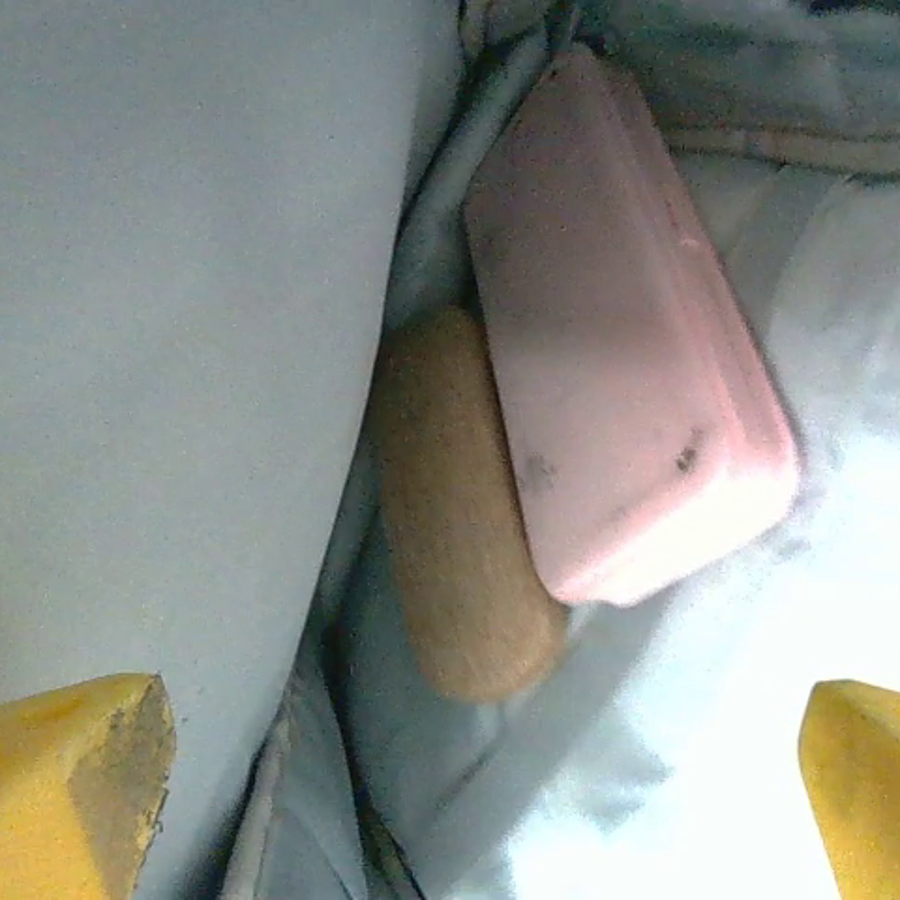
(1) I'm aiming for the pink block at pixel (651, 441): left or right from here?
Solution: Right.
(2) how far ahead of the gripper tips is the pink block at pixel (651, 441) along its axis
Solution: 111 millimetres.
